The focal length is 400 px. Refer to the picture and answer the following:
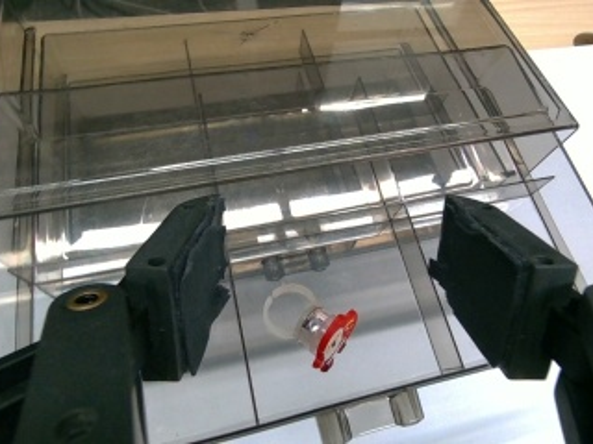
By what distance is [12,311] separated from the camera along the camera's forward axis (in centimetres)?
13.5

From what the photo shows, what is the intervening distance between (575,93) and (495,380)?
0.812ft

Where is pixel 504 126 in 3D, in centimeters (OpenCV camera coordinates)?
(8.5, -3.9, 16.1)

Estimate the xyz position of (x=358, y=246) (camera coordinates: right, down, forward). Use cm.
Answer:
(3.8, 1.5, 24.4)

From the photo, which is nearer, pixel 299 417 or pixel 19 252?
pixel 299 417

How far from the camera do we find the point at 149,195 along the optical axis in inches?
5.27

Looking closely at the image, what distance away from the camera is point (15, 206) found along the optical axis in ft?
0.42

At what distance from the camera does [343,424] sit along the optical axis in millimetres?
125

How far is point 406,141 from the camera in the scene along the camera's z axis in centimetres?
15.1

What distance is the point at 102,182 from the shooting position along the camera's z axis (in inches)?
5.19

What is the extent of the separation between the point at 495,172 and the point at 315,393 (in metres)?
0.14

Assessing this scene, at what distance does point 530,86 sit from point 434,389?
156 mm

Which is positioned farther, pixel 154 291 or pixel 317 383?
pixel 317 383

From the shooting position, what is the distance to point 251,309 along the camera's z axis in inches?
8.68

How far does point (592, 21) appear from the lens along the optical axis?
0.39 meters

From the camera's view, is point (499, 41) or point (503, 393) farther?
point (503, 393)

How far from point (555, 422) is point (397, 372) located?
88 millimetres

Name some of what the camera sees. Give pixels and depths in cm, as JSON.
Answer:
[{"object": "red charm", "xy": [321, 332], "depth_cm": 13.1}, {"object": "knob", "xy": [377, 413], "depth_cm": 12.8}]
